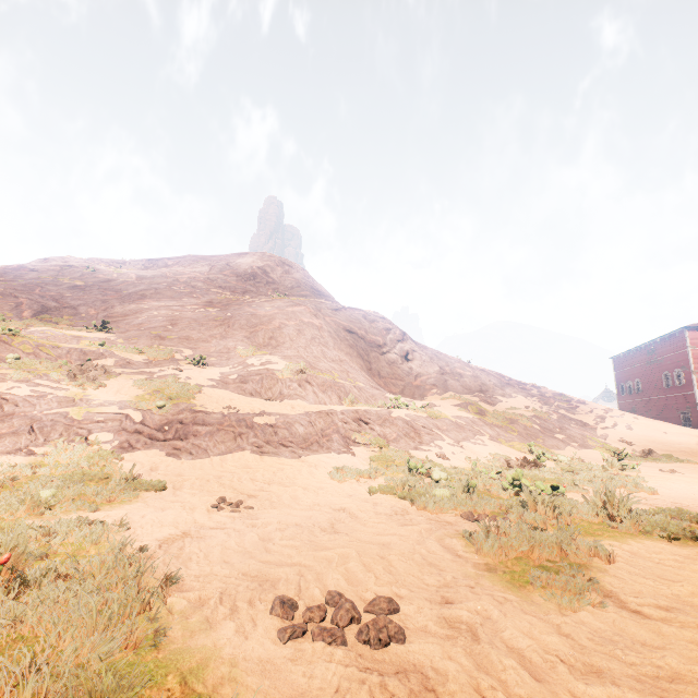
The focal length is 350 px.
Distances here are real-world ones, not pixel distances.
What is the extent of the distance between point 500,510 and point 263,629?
431cm

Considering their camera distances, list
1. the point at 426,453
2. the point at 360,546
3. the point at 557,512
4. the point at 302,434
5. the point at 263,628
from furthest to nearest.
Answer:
the point at 426,453 > the point at 302,434 > the point at 557,512 > the point at 360,546 > the point at 263,628

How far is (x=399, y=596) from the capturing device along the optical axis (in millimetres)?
2686

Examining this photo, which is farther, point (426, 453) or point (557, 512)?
point (426, 453)

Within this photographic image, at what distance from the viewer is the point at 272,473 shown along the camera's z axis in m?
7.26

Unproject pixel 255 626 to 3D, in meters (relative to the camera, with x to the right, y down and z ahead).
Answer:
(-0.59, 1.75, 2.20)

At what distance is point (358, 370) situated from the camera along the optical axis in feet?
64.1

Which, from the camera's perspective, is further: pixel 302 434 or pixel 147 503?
pixel 302 434

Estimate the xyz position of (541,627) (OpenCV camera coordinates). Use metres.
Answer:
(1.26, 1.82, 2.28)

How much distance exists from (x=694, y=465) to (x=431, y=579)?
1723 centimetres

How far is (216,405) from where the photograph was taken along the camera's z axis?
10086 millimetres

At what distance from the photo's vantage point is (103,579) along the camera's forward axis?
8.95 feet

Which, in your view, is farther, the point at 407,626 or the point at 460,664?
the point at 407,626

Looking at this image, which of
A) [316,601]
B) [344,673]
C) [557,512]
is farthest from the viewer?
[557,512]

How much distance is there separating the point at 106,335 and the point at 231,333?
5486 millimetres

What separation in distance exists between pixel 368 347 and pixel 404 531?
19476 mm

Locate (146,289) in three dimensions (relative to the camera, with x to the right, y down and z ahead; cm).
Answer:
(-1444, -424, 2491)

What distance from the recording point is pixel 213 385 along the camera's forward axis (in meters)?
12.2

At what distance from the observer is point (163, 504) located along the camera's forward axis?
500 cm

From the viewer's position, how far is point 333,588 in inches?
107

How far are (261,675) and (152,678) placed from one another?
1.72 ft

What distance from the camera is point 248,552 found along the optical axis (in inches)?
135

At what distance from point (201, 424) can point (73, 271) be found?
28.3m
